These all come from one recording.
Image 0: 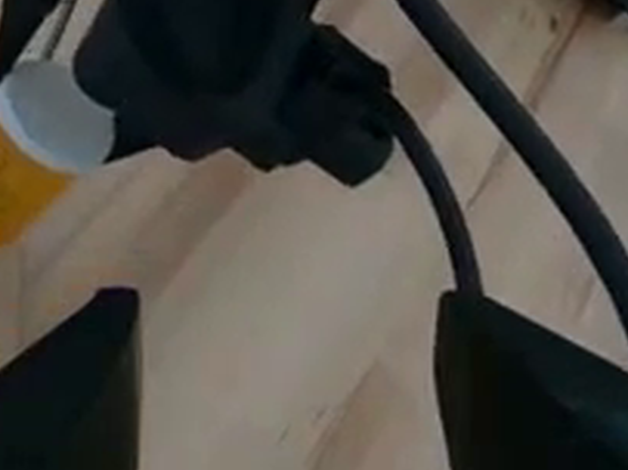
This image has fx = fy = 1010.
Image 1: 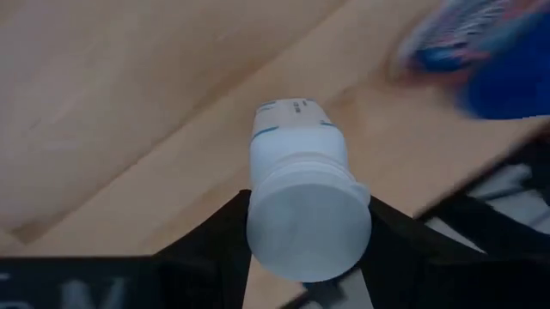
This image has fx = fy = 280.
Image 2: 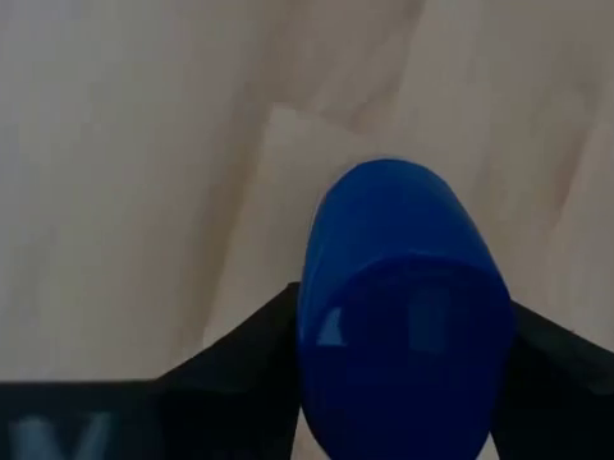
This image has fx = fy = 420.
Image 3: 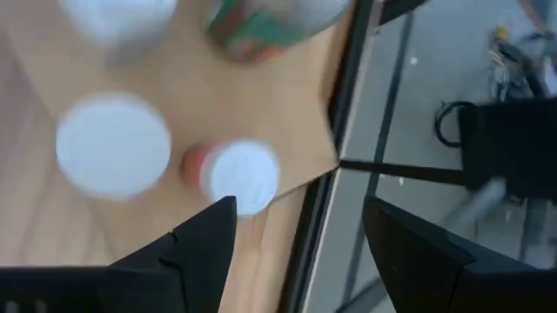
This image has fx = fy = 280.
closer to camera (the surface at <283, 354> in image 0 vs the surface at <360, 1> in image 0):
The surface at <283, 354> in image 0.
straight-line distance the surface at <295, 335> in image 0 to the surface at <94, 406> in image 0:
45.3cm.
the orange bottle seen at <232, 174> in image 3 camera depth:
14.5cm.
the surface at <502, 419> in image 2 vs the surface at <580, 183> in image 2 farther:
The surface at <580, 183> in image 2.
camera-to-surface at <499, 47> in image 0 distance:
69.0cm.
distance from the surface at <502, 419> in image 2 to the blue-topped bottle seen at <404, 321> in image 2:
2.9cm.
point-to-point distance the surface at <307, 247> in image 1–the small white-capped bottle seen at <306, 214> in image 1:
1.1cm.
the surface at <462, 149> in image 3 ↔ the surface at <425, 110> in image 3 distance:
41.1cm.
